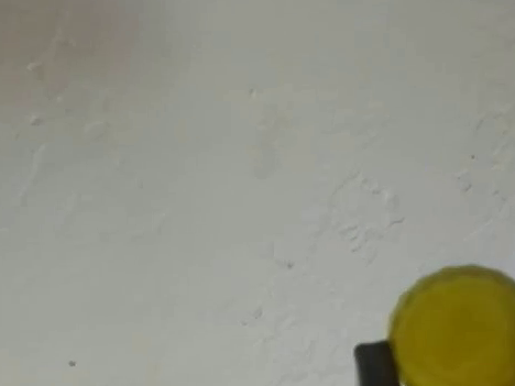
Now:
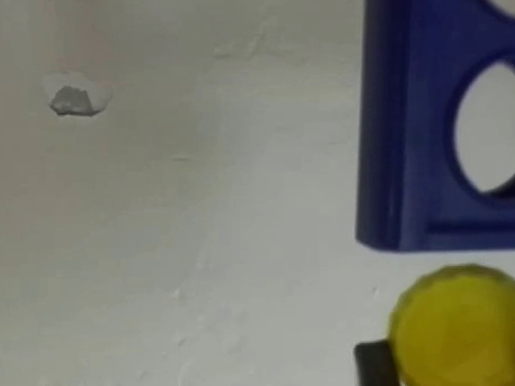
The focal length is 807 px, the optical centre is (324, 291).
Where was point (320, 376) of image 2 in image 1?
[190, 178]
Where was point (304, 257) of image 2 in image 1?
[176, 45]
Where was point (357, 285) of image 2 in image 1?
[233, 84]
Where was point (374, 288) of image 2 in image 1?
[252, 90]
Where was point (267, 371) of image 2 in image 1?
[133, 165]
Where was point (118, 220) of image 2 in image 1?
out of view
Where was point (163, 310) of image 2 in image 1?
[16, 83]
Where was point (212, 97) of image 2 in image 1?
out of view
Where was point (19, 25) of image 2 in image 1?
out of view
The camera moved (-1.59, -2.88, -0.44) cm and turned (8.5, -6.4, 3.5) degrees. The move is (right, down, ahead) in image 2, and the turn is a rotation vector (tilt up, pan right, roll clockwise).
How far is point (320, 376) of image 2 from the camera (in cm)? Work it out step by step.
Match in image 1: (190, 178)
Lens distortion: small
Corrected for the turn = (190, 178) rotated by (-8.5, 6.4, -3.5) degrees = (279, 305)
Parallax in y = 305 - 376 = -71 px
Pixels from centre = 305 - 291 = 14 px
Depth = (focal length * move down - pixels from centre * move ahead) / parallax = (807 * (-2.88) - 14 * (-0.44)) / (-71) = (-2324.16 - (-6.16)) / (-71) = -2318 / (-71) = 32.6 cm
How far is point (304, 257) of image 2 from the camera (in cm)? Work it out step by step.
Match in image 1: (176, 45)
Lens distortion: small
Corrected for the turn = (176, 45) rotated by (-8.5, 6.4, -3.5) degrees = (261, 180)
Parallax in y = 180 - 257 = -77 px
Pixels from centre = 180 - 291 = -111 px
Depth = (focal length * move down - pixels from centre * move ahead) / parallax = (807 * (-2.88) - (-111) * (-0.44)) / (-77) = (-2324.16 - 48.84) / (-77) = -2373 / (-77) = 30.8 cm
